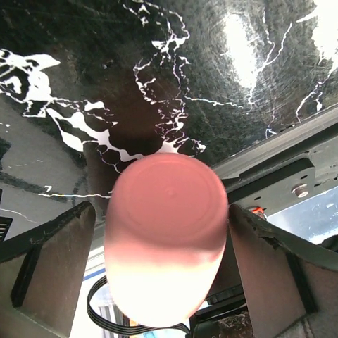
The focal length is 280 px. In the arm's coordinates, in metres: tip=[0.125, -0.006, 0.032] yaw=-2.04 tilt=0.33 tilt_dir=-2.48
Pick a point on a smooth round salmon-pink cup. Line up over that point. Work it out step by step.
Smooth round salmon-pink cup: pixel (166, 246)
Spot straight below the gripper: (150, 169)
Gap right in the picture ≈ -0.008 m (as if seen from straight overhead; perspective puts the point's pixel right of the landing spot)
Gap up in the picture ≈ 0.031 m (as if seen from straight overhead; perspective puts the point's pixel below the landing spot)
Picture right, in the arm's axes = (cos(yaw), sin(yaw)) = (cos(-2.04), sin(-2.04)) = (-0.452, -0.892)
Picture up, in the arm's axes = (-sin(yaw), cos(yaw)) = (0.892, -0.452)
Move = gap right × picture right + gap up × picture up = -0.008 × (-0.452, -0.892) + 0.031 × (0.892, -0.452) = (0.031, -0.007) m
Goal = tip + move = (0.125, -0.006) + (0.031, -0.007) = (0.156, -0.013) m
Distance to move = √(0.031² + (-0.007)²) = 0.032 m
Lined up already (within 0.02 m)? 0.032 ≥ 0.02, so no
